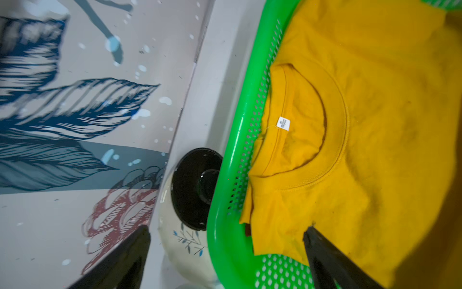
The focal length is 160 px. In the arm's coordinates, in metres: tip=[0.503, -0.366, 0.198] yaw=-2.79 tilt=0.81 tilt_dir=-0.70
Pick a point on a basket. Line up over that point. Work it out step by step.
Basket: pixel (214, 238)
Going straight down, the gripper lands at: (273, 205)
Error right in the picture ≈ -0.062 m
Error up in the picture ≈ -0.034 m
Picture right, in the arm's axes = (cos(yaw), sin(yaw)) = (cos(-2.79), sin(-2.79)) = (-0.939, -0.344)
Picture up, in the arm's axes = (-sin(yaw), cos(yaw)) = (0.344, -0.939)
Move = error right × picture right + error up × picture up = -0.062 × (-0.939, -0.344) + (-0.034) × (0.344, -0.939) = (0.047, 0.053) m
Goal = tip + move = (0.503, -0.366) + (0.047, 0.053) = (0.550, -0.313) m
Distance to move = √(0.047² + 0.053²) = 0.071 m
Already lined up (within 0.02 m)? 0.071 ≥ 0.02, so no
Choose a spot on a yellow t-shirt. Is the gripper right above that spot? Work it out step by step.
Yellow t-shirt: pixel (362, 125)
Going straight down, the gripper lands at: (273, 205)
Error right in the picture ≈ 0.102 m
Error up in the picture ≈ 0.084 m
Picture right, in the arm's axes = (cos(yaw), sin(yaw)) = (cos(-2.79), sin(-2.79)) = (-0.939, -0.344)
Picture up, in the arm's axes = (-sin(yaw), cos(yaw)) = (0.344, -0.939)
Move = error right × picture right + error up × picture up = 0.102 × (-0.939, -0.344) + 0.084 × (0.344, -0.939) = (-0.067, -0.114) m
Goal = tip + move = (0.503, -0.366) + (-0.067, -0.114) = (0.436, -0.480) m
Distance to move = √((-0.067)² + (-0.114)²) = 0.132 m
Lined up (within 0.02 m)? 0.132 ≥ 0.02, so no
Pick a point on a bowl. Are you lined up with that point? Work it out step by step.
Bowl: pixel (195, 187)
Going straight down, the gripper lands at: (273, 205)
Error right in the picture ≈ -0.139 m
Error up in the picture ≈ 0.016 m
Picture right, in the arm's axes = (cos(yaw), sin(yaw)) = (cos(-2.79), sin(-2.79)) = (-0.939, -0.344)
Picture up, in the arm's axes = (-sin(yaw), cos(yaw)) = (0.344, -0.939)
Move = error right × picture right + error up × picture up = -0.139 × (-0.939, -0.344) + 0.016 × (0.344, -0.939) = (0.136, 0.033) m
Goal = tip + move = (0.503, -0.366) + (0.136, 0.033) = (0.639, -0.333) m
Distance to move = √(0.136² + 0.033²) = 0.140 m
Lined up (within 0.02 m)? 0.140 ≥ 0.02, so no
